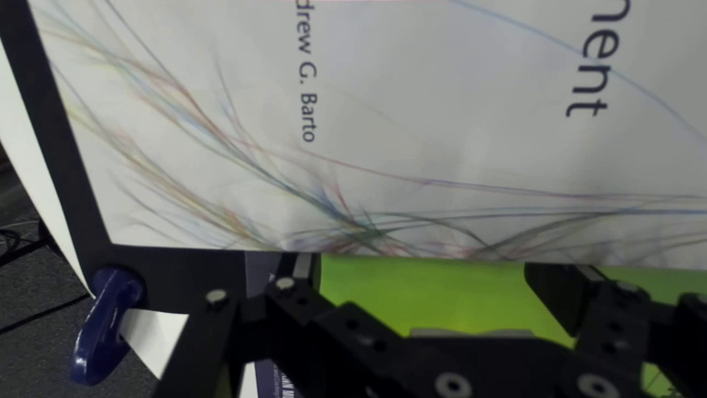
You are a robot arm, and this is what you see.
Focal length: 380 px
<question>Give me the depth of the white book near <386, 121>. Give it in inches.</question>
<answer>5.9 in</answer>
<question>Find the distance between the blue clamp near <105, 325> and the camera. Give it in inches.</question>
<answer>9.1 in</answer>
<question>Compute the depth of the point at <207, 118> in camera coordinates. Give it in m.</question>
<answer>0.159 m</answer>
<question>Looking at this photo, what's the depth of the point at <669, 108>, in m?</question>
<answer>0.140 m</answer>
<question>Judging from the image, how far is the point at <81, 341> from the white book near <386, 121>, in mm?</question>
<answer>224 mm</answer>
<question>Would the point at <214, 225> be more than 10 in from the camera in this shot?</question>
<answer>nope</answer>
